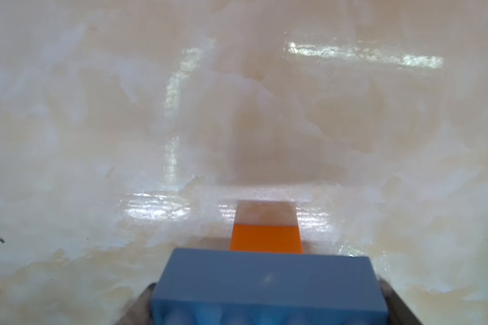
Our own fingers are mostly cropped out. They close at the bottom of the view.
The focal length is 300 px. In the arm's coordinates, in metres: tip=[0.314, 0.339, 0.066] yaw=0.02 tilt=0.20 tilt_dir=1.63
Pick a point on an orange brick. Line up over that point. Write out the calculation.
Orange brick: pixel (254, 238)
Going straight down, the gripper lands at: (261, 307)
Offset right in the picture ~ -0.003 m
Offset up in the picture ~ -0.006 m (measured parallel to the ground, though from here the point appears above the landing spot)
Picture right, in the arm's axes = (cos(yaw), sin(yaw)) = (cos(0.02), sin(0.02)) = (1.000, 0.020)
Picture up, in the arm's axes = (-sin(yaw), cos(yaw)) = (-0.020, 1.000)
Move = offset right * picture right + offset up * picture up = -0.003 * (1.000, 0.020) + (-0.006) * (-0.020, 1.000) = (-0.003, -0.006) m
Goal = tip + move = (0.314, 0.339) + (-0.003, -0.006) = (0.311, 0.333) m
Distance to move = sqrt((-0.003)**2 + (-0.006)**2) = 0.007 m
Lined up to begin with (within 0.02 m)? 0.007 < 0.02, so yes
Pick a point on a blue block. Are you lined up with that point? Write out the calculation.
Blue block: pixel (269, 324)
Going straight down, the gripper lands at: (261, 307)
Offset right in the picture ~ 0.002 m
Offset up in the picture ~ 0.012 m (measured parallel to the ground, though from here the point appears below the landing spot)
Picture right, in the arm's axes = (cos(yaw), sin(yaw)) = (cos(0.02), sin(0.02)) = (1.000, 0.020)
Picture up, in the arm's axes = (-sin(yaw), cos(yaw)) = (-0.020, 1.000)
Move = offset right * picture right + offset up * picture up = 0.002 * (1.000, 0.020) + 0.012 * (-0.020, 1.000) = (0.002, 0.012) m
Goal = tip + move = (0.314, 0.339) + (0.002, 0.012) = (0.316, 0.351) m
Distance to move = sqrt(0.002**2 + 0.012**2) = 0.012 m
Lined up (within 0.02 m)? 0.012 < 0.02, so yes
